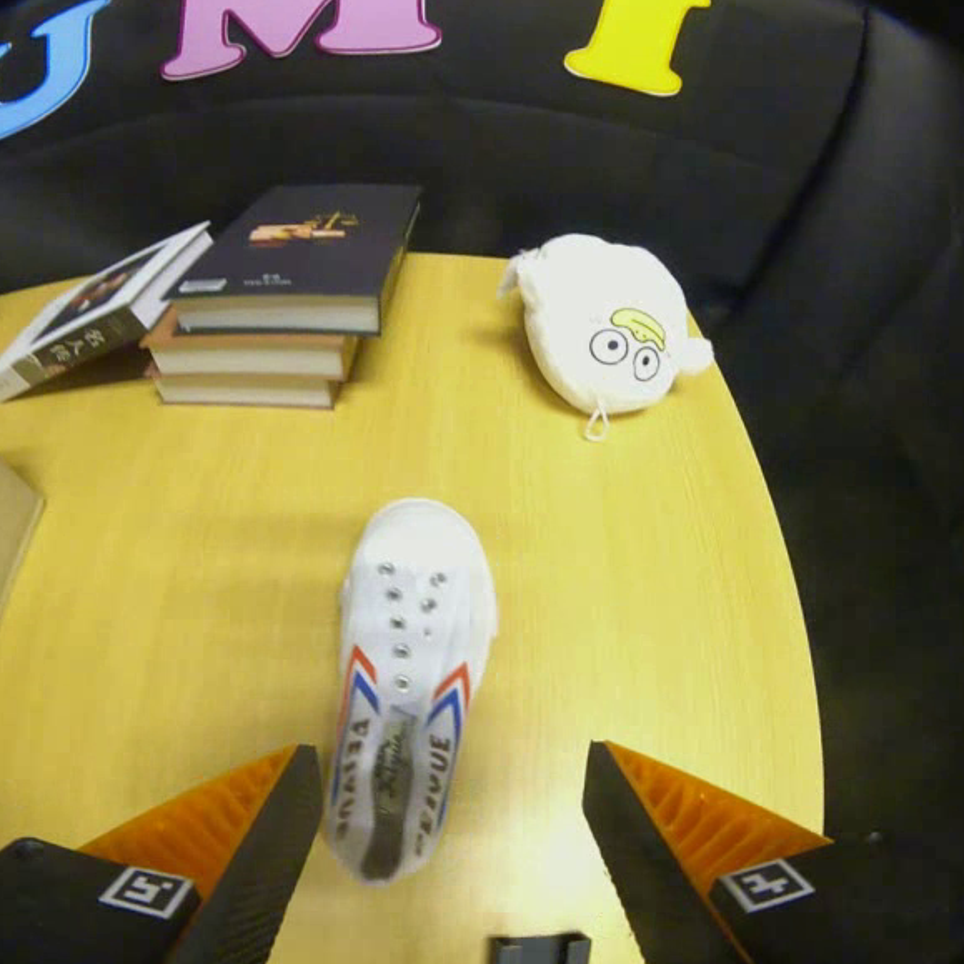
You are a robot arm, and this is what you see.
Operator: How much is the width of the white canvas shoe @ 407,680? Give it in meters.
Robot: 0.066 meters
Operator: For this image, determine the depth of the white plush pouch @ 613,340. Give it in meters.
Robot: 0.383 meters
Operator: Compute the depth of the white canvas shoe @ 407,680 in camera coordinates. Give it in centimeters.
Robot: 27.1 centimeters
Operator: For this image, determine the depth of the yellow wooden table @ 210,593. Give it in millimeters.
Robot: 342 millimeters
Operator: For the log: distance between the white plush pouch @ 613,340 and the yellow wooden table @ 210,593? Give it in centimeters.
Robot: 36.4 centimeters
